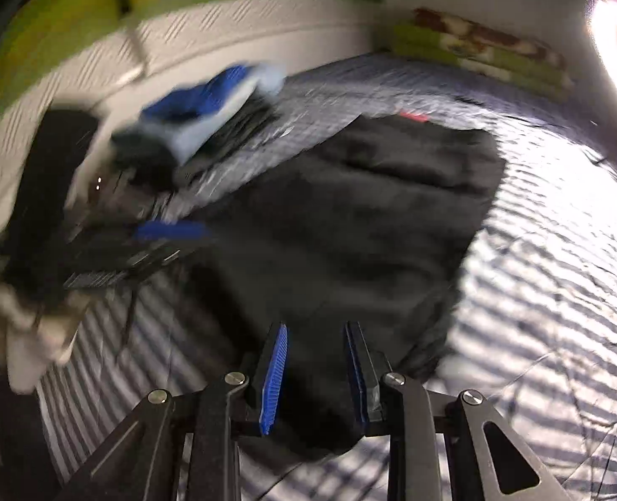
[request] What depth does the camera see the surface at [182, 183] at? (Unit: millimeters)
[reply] Somewhere near 352 mm.
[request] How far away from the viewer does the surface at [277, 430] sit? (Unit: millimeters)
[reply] I'd estimate 136 mm.
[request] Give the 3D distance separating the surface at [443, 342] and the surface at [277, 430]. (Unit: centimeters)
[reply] About 12 cm.
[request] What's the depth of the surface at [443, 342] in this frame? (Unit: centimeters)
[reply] It's roughly 15 cm from the lens.
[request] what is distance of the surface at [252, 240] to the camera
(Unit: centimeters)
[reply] It's roughly 22 cm from the lens.
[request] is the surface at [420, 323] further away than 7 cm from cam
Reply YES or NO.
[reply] YES.
